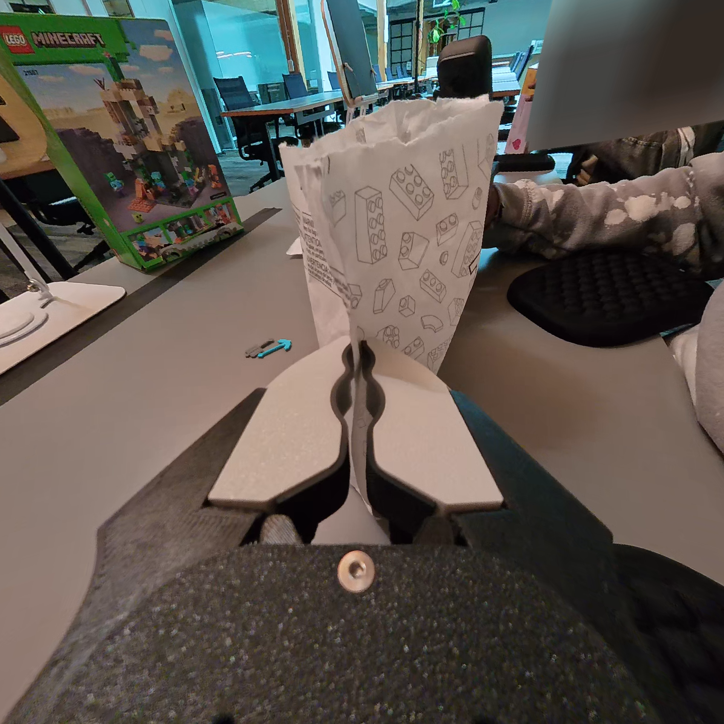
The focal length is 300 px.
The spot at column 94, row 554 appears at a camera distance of 177 millimeters.
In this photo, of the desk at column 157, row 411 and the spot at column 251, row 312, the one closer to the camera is the desk at column 157, row 411.
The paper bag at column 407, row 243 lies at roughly 115 millimeters from the camera.
